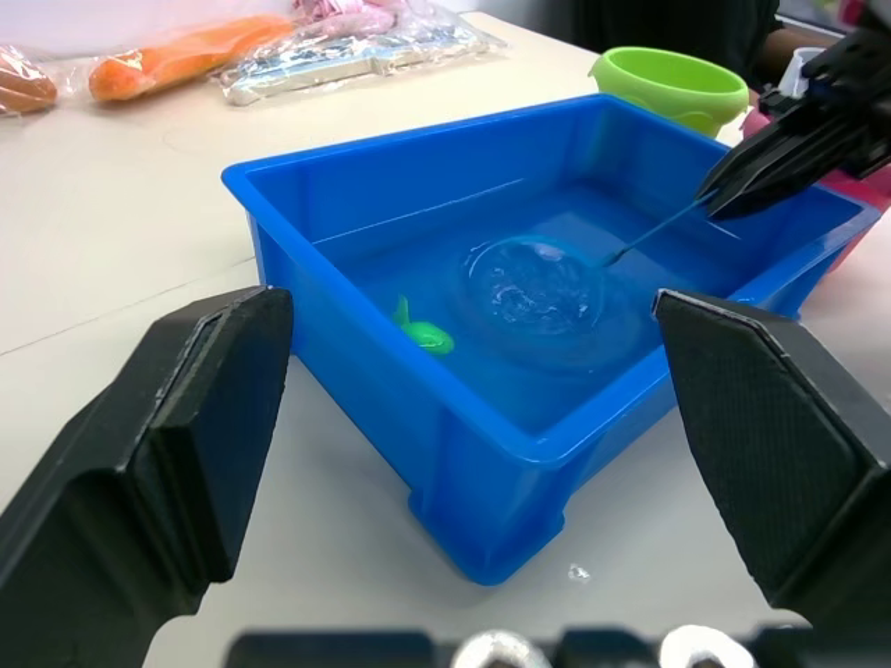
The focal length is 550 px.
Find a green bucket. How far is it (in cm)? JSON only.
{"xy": [627, 77], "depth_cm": 35.7}
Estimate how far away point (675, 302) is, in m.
0.092
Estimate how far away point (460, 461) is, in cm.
16.7
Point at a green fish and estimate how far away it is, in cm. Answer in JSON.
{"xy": [440, 340], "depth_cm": 24.9}
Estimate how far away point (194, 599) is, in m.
0.066
